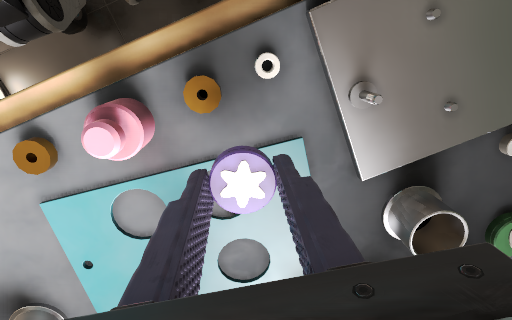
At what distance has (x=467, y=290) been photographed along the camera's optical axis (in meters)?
0.06

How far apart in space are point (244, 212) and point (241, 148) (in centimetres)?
4.3

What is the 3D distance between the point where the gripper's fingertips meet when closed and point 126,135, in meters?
0.10

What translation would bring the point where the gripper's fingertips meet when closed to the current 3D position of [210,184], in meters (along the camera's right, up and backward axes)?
(-0.020, -0.003, 0.011)

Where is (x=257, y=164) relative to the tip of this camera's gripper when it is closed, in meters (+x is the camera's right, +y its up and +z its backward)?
(0.010, 0.010, 0.014)

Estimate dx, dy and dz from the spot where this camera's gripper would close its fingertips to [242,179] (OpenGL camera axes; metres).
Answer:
(0.000, 0.000, 0.013)

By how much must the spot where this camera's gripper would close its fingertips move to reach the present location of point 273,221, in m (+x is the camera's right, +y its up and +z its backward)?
(0.026, -0.046, -0.087)

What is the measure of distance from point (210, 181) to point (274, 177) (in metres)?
0.04

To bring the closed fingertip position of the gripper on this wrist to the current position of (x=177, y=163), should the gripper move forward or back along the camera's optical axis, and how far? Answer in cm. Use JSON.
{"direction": "forward", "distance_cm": 6.9}

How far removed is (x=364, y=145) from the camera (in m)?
0.27

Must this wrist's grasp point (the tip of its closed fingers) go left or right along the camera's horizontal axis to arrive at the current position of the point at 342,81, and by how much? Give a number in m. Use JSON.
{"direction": "right", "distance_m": 0.079}

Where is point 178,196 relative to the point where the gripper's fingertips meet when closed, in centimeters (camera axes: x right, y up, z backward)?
(-6.2, -2.1, -7.4)

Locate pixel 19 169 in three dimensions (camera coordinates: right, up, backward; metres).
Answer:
(-0.208, -0.008, -0.271)

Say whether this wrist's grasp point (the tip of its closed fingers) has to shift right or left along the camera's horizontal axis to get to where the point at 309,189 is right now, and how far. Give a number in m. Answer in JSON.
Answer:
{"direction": "right", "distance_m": 0.034}

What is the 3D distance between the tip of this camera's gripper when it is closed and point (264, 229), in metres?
0.11

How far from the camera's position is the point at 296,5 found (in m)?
0.24

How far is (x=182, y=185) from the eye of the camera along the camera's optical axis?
27.8cm

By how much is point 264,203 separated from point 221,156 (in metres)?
0.04

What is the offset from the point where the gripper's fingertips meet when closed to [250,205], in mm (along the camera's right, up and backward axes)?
(5, -18, 5)

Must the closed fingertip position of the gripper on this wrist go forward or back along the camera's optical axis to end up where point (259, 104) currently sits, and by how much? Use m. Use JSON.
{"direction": "forward", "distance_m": 0.056}
